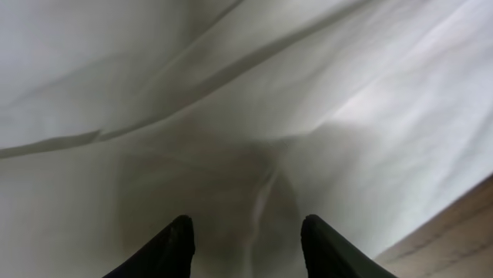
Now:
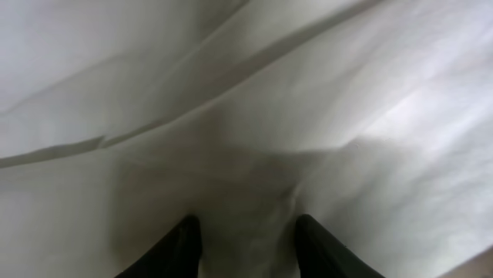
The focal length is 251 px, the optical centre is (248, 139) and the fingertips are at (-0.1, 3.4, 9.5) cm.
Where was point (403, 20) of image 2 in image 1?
[361, 28]
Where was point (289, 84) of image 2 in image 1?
[267, 83]
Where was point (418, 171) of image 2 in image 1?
[378, 156]
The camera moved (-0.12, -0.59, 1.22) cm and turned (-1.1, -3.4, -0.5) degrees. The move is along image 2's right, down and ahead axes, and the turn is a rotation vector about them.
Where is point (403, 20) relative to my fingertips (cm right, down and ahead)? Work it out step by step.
In image 1: (361, 28)
Lens distortion: small
With the camera's turn undone = (361, 28) rotated by (1.1, 3.4, 0.5) degrees = (382, 20)
Disparity in x = 382 - 403 = -21 px
Pixels from centre = 382 - 248 = 134 px
Depth = (focal length * move right - pixels from centre * move ahead) / disparity = (251 * (-0.12) - 134 * 1.22) / (-21) = (-30.12 - 163.48) / (-21) = -193.6 / (-21) = 9.2 cm
Right of the camera = (x - centre x) * depth / focal length = (403 - 248) * 9.2 / 251 = 5.7 cm
Down from the camera = (y - centre y) * depth / focal length = (20 - 139) * 9.2 / 251 = -4.4 cm
From the fingertips = (right, down, depth) - fingertips = (5.7, -4.4, 9.2) - (-0.1, 3.4, 9.5) = (5.8, -7.8, -0.3) cm
Between the fingers? no
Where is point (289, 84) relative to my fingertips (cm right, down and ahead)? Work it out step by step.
In image 1: (267, 83)
Lens distortion: small
With the camera's turn undone = (267, 83) rotated by (1.1, 3.4, 0.5) degrees = (283, 78)
Disparity in x = 283 - 289 = -6 px, too small to triangulate
Depth ~ 9.7 cm
Right of the camera = (x - centre x) * depth / focal length = (289 - 248) * 9.7 / 251 = 1.6 cm
Down from the camera = (y - centre y) * depth / focal length = (84 - 139) * 9.7 / 251 = -2.1 cm
From the fingertips = (right, down, depth) - fingertips = (1.6, -2.1, 9.7) - (-0.1, 3.4, 9.5) = (1.7, -5.5, 0.2) cm
Between the fingers? no
